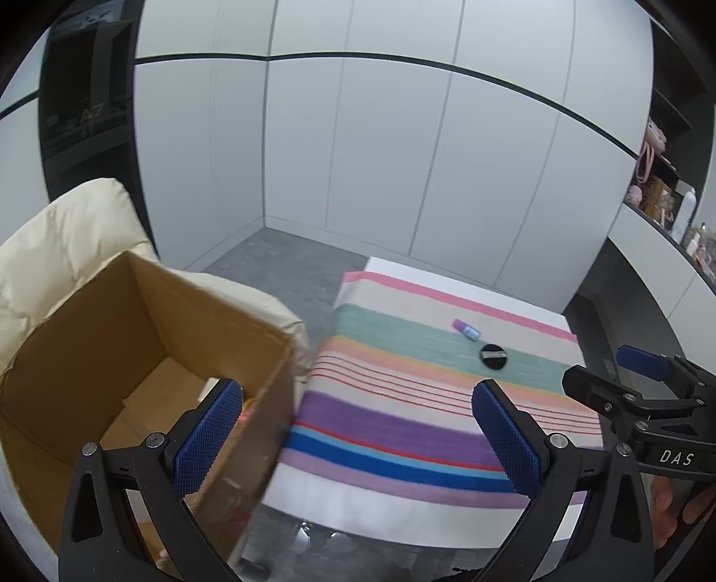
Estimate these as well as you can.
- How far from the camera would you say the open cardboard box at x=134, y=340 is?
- About 31.1 centimeters.
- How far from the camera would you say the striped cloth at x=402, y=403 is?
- About 36.8 centimeters.
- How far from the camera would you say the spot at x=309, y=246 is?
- About 148.8 centimeters.
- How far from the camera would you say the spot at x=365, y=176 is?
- About 119.1 centimeters.
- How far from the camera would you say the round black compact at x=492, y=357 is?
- About 43.3 centimeters.
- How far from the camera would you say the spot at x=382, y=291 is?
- About 54.7 centimeters.
